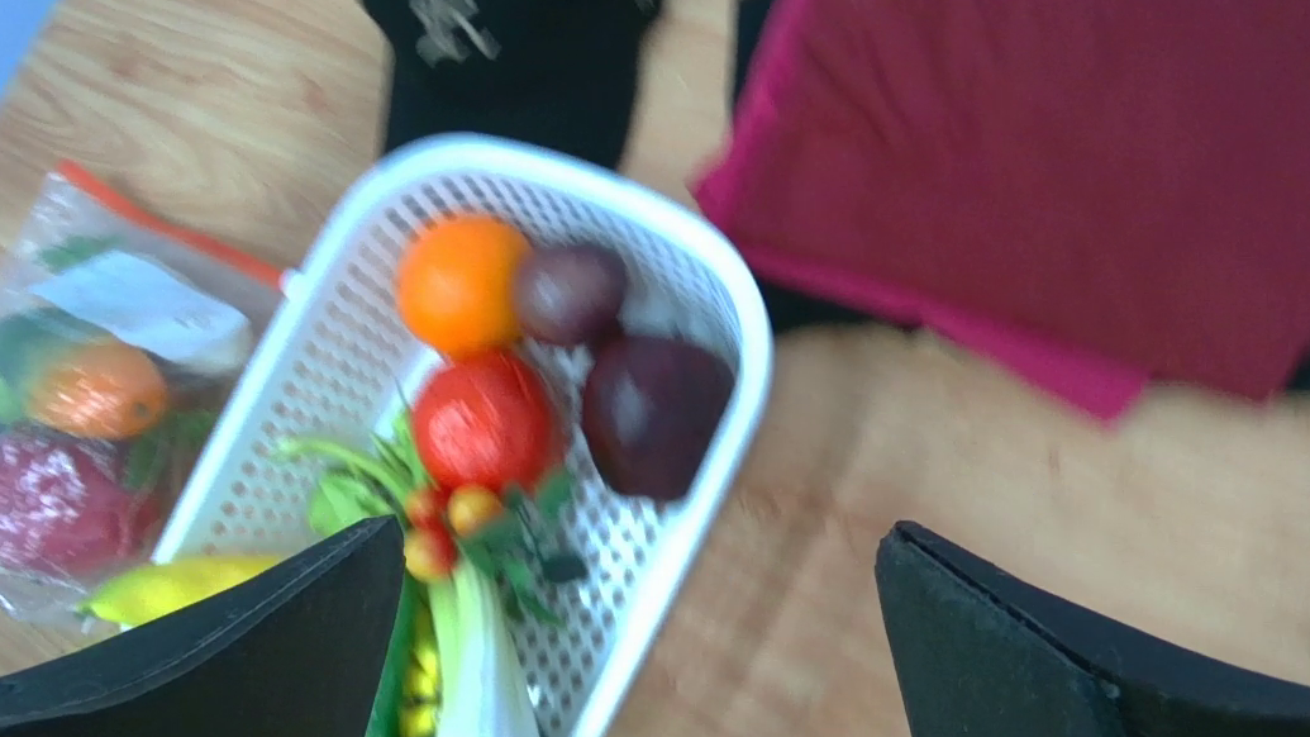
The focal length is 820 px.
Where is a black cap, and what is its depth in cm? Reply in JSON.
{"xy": [515, 56], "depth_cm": 44.2}
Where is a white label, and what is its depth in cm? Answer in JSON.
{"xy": [122, 294], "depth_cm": 47.5}
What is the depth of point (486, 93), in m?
0.454
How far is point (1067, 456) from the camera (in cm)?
37.0
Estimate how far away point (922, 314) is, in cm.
39.0
